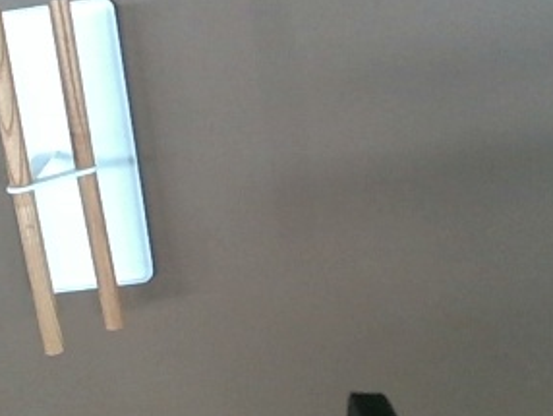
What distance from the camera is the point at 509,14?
24.43 inches

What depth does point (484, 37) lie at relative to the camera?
0.623 metres

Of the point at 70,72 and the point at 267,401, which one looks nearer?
the point at 70,72

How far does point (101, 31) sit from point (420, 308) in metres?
0.360

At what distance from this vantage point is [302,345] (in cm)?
67.6

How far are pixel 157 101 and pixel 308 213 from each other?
0.520 ft

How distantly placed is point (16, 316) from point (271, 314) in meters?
0.223

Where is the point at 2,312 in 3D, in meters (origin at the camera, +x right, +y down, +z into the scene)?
(-0.239, 0.092, 0.638)

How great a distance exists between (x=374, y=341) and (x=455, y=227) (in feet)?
0.399

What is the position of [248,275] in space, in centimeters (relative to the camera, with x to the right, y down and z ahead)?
(-2.6, 5.7, 65.4)

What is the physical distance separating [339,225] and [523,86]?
7.38 inches

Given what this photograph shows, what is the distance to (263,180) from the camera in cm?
63.4

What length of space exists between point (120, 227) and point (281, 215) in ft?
0.446

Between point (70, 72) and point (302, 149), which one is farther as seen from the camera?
point (302, 149)

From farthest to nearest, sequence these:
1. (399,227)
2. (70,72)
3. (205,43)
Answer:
(399,227) → (205,43) → (70,72)

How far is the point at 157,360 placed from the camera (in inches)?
26.21

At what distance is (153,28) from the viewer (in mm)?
591

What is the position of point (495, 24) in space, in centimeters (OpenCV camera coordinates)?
(17.5, -14.9, 62.2)

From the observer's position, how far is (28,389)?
65.9 centimetres

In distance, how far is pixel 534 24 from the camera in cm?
62.5

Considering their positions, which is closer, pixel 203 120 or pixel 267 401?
pixel 203 120

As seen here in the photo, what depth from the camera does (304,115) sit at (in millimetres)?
623

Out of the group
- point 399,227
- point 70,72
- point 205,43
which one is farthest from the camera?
point 399,227
